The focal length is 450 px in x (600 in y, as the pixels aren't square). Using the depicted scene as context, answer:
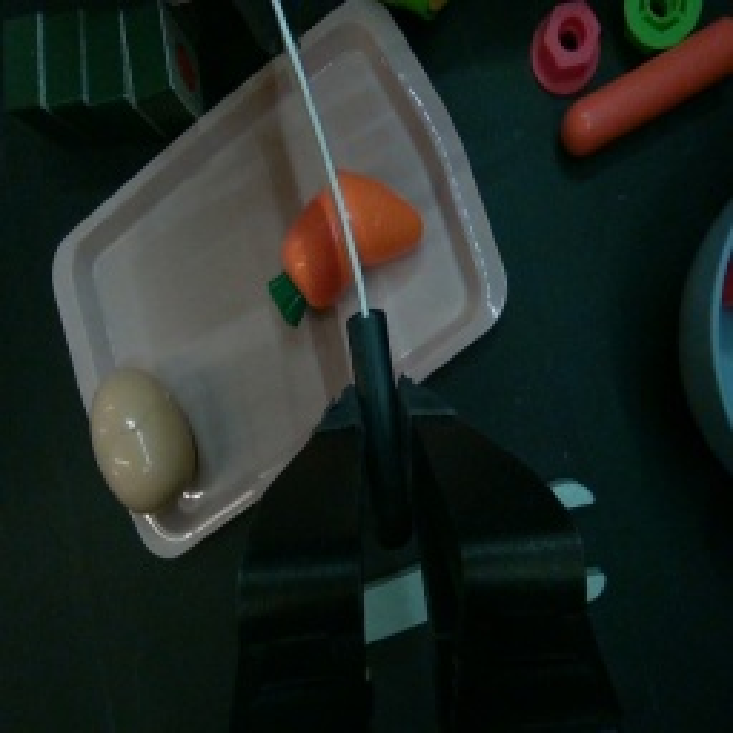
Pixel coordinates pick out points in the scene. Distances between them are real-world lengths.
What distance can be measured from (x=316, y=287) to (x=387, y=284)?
0.137ft

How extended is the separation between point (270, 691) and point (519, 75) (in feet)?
0.789

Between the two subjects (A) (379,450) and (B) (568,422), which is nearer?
(A) (379,450)

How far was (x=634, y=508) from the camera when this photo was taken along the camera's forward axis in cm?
21.6

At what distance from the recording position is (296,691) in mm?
65

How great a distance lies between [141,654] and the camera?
0.243 metres

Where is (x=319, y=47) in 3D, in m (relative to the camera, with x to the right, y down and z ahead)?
(-0.026, -0.126, 0.237)

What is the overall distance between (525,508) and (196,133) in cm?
23.2

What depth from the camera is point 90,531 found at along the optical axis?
0.250 m

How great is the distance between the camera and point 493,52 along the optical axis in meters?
0.233

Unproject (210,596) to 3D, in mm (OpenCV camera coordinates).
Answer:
(-85, 94, 240)

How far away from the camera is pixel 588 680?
67 mm

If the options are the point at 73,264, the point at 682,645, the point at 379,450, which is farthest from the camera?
the point at 73,264

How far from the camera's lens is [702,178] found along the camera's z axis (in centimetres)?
21.9

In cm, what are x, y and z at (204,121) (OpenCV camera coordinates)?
(-8.9, -9.8, 24.2)

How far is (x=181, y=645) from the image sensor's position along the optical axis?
241 mm

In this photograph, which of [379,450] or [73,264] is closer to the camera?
[379,450]

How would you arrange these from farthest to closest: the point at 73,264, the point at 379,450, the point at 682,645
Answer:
the point at 73,264 → the point at 682,645 → the point at 379,450

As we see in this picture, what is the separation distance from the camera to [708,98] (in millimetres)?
220

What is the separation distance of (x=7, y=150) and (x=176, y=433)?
0.179 m

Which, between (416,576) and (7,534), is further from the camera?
(7,534)

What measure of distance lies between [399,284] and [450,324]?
0.030 meters

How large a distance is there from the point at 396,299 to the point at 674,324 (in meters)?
0.136
